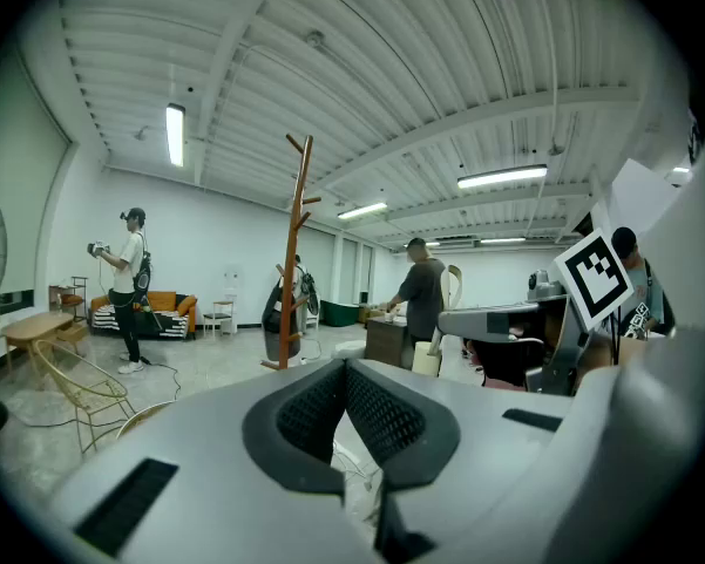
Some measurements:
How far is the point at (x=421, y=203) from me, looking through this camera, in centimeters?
Somewhere near 472.7 centimeters.
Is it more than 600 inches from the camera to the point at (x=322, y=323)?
no
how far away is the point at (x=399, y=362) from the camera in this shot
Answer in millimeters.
Somewhere near 2525 millimeters.
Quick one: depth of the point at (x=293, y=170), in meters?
Roughly 3.491 meters.
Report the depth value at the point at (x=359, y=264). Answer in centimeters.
The point at (x=359, y=264) sits about 741.3 centimeters away.
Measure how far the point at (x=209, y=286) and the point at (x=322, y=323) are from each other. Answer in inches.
152.6 inches or so.
